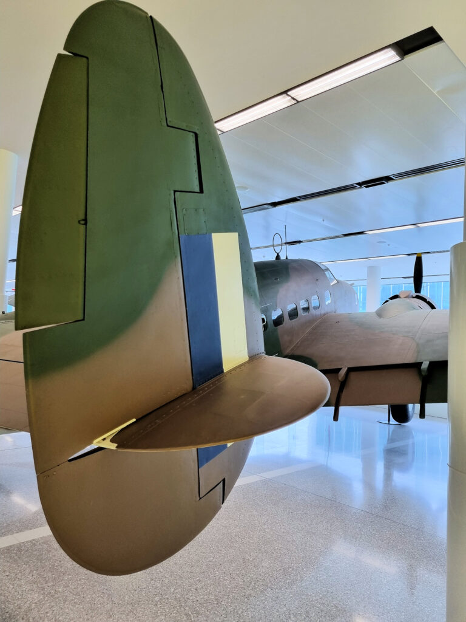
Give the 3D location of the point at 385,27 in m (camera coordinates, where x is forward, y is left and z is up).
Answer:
(4.17, -1.46, 2.70)

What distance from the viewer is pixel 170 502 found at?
163 cm

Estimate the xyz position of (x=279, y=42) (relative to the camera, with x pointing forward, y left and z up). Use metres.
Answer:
(4.48, -0.48, 2.75)

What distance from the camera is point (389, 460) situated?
639 cm

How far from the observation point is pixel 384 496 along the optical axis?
16.3ft

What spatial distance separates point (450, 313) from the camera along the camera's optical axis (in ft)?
8.09

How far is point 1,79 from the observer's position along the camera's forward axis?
17.3ft

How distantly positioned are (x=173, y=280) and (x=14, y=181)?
7197mm

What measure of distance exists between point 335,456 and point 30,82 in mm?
6487

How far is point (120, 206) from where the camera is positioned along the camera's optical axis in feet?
4.82

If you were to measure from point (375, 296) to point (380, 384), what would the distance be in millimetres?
16025

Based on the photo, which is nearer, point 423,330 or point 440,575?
point 440,575

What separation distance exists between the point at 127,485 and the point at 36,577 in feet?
7.67

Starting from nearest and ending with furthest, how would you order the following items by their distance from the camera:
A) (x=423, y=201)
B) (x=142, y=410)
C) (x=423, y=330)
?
(x=142, y=410)
(x=423, y=330)
(x=423, y=201)

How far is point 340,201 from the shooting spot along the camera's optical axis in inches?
410

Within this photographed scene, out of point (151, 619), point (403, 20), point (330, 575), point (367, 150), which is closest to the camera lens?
point (151, 619)

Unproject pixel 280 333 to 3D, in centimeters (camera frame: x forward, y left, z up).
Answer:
(613, -66, -31)

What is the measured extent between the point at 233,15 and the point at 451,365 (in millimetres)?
3648

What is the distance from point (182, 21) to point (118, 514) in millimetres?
4327

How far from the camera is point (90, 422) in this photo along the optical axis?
1.38 meters

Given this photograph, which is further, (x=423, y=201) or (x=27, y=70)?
(x=423, y=201)

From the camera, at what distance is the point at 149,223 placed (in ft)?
5.10

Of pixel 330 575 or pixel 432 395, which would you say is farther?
pixel 432 395
